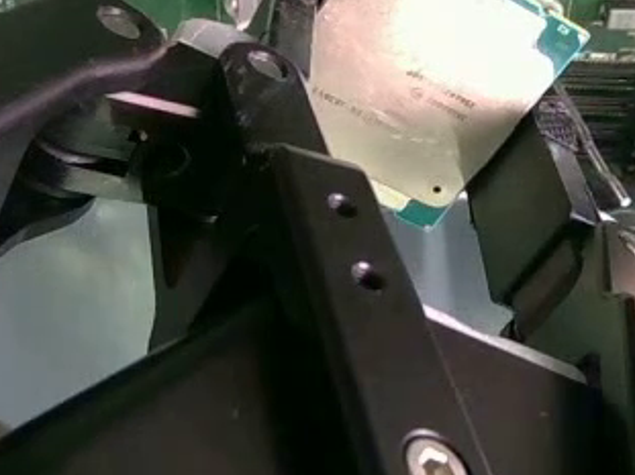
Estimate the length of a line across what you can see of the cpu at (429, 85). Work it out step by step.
Actual size ≈ 4.1 cm
Edges: (315, 18), (510, 133)
Apparent size = √((510 − 315)² + (133 − 18)²) = 226 px
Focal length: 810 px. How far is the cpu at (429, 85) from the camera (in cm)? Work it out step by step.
Distance from the camera = focal length × actual size / apparent size = 810 × 4.1 / 226 = 14.7 cm
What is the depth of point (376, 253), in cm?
8.3
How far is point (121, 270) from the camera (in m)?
0.241
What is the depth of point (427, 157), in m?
0.151
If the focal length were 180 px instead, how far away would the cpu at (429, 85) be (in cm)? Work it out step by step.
Distance from the camera = focal length × actual size / apparent size = 180 × 4.1 / 226 = 3.3 cm
